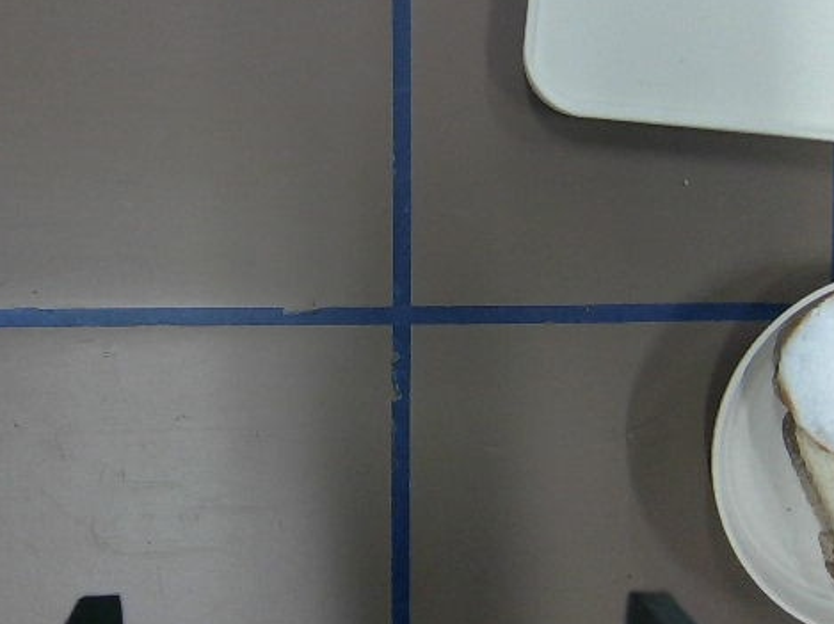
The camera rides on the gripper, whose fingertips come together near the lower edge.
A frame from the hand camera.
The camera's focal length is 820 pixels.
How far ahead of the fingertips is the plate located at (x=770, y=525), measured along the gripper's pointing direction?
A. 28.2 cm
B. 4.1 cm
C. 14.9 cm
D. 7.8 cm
A. 28.2 cm
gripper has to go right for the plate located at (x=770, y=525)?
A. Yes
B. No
A. Yes
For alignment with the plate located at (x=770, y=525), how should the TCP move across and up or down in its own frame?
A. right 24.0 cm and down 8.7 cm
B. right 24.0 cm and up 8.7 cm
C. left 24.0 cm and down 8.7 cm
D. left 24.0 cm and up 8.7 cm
A. right 24.0 cm and down 8.7 cm
